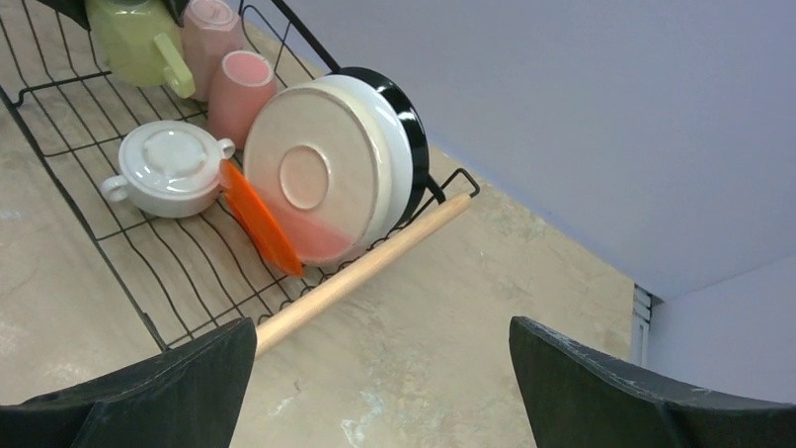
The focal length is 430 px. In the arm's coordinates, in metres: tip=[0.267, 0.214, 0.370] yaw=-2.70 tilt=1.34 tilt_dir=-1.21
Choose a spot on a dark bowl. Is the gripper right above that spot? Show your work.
Dark bowl: at (369, 76)
Spot straight below the gripper: (255, 439)
Gap right in the picture: about 0.045 m
Gap up in the picture: about 0.336 m
Picture right, in the arm's axes = (cos(yaw), sin(yaw)) = (cos(-2.70), sin(-2.70)) = (-0.904, -0.427)
Picture up, in the arm's axes = (-sin(yaw), cos(yaw)) = (0.427, -0.904)
Move = gap right * picture right + gap up * picture up = 0.045 * (-0.904, -0.427) + 0.336 * (0.427, -0.904) = (0.103, -0.323) m
Goal = tip + move = (0.267, 0.214) + (0.103, -0.323) = (0.370, -0.109) m
Distance to move = sqrt(0.103^2 + (-0.323)^2) = 0.339 m
Lined up (within 0.02 m)? 0.339 >= 0.02, so no
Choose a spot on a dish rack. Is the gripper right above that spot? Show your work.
Dish rack: at (198, 280)
Spot straight below the gripper: (255, 439)
Gap right in the picture: about -0.088 m
Gap up in the picture: about 0.156 m
Picture right, in the arm's axes = (cos(yaw), sin(yaw)) = (cos(-2.70), sin(-2.70)) = (-0.904, -0.427)
Picture up, in the arm's axes = (-sin(yaw), cos(yaw)) = (0.427, -0.904)
Move = gap right * picture right + gap up * picture up = -0.088 * (-0.904, -0.427) + 0.156 * (0.427, -0.904) = (0.146, -0.103) m
Goal = tip + move = (0.267, 0.214) + (0.146, -0.103) = (0.413, 0.111) m
Distance to move = sqrt(0.146^2 + (-0.103)^2) = 0.179 m
Lined up (within 0.02 m)? 0.179 >= 0.02, so no
